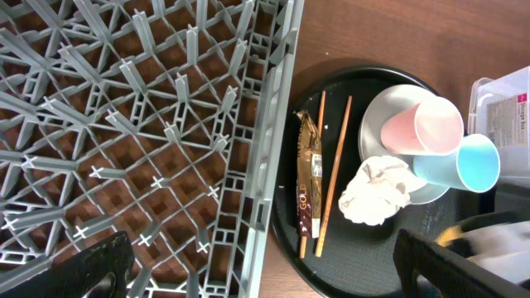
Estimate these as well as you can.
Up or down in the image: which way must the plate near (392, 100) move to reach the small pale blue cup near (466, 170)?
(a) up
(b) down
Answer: b
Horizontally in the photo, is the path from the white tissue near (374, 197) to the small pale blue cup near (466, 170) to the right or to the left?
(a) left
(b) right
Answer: b
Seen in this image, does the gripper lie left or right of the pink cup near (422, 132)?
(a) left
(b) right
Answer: a
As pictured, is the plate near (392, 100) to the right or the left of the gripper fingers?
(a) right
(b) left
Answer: a
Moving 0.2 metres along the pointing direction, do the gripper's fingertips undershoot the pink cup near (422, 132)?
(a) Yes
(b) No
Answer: a
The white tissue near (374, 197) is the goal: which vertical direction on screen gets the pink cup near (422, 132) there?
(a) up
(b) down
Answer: b
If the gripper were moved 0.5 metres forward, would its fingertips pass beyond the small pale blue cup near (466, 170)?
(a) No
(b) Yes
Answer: b
